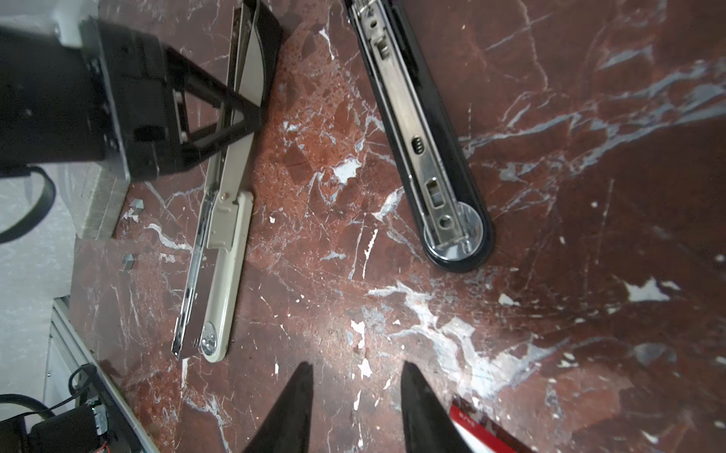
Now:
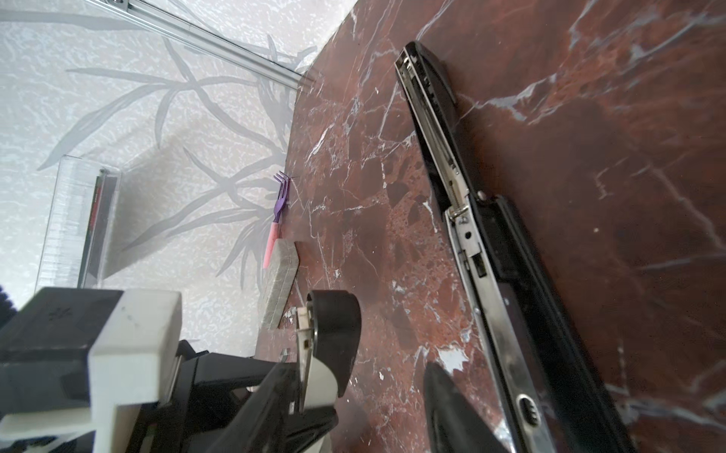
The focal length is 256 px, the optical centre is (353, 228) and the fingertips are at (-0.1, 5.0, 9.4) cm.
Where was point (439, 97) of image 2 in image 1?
out of view
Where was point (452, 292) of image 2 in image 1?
[347, 112]
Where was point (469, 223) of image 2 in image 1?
[374, 12]
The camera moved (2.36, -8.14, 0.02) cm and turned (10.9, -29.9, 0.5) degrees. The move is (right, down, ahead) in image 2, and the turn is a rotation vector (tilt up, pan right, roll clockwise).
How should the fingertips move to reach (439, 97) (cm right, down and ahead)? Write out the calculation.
Match in image 1: out of view, so can't triangulate
Depth by eye ≈ 17.0 cm
Right of the camera ≈ 5.7 cm
Down from the camera ≈ -8.2 cm
From the fingertips = (right, down, depth) - fingertips = (5.7, -8.2, 17.0) - (-0.1, 5.0, 9.4) = (5.8, -13.2, 7.6) cm
Would the fingertips close on that exact spot? no
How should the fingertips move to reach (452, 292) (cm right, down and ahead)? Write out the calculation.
Match in image 1: (347, 112)
Lens distortion: small, but non-square pixels can throw off triangulation
Depth by eye ≈ 16.6 cm
Right of the camera ≈ 6.4 cm
Down from the camera ≈ 3.9 cm
From the fingertips = (right, down, depth) - fingertips = (6.4, 3.9, 16.6) - (-0.1, 5.0, 9.4) = (6.5, -1.1, 7.2) cm
Would the fingertips close on that exact spot? no
